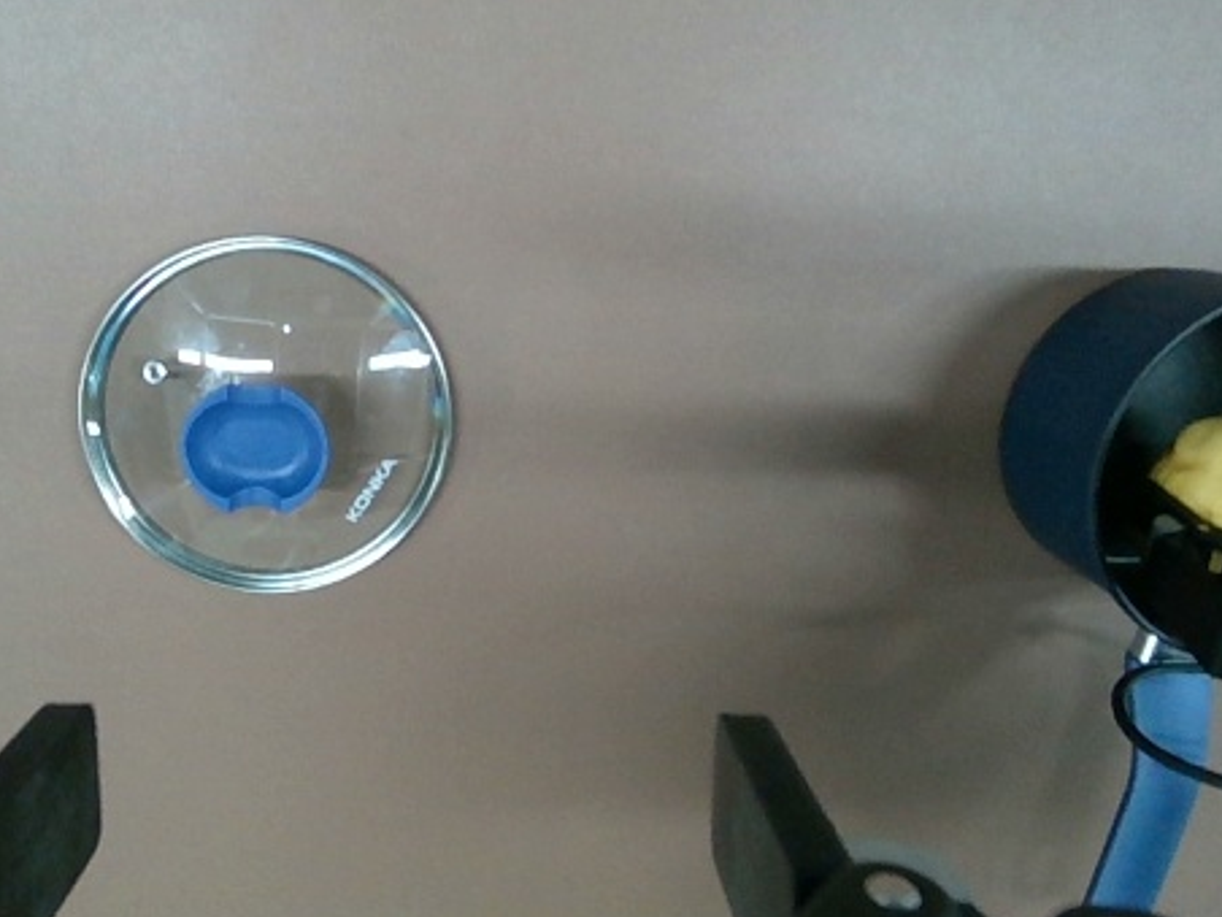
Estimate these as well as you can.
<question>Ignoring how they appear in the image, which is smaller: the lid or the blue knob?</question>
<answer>The blue knob.</answer>
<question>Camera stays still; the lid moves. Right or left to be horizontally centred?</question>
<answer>Right.</answer>
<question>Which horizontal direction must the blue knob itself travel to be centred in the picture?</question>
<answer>Right.</answer>
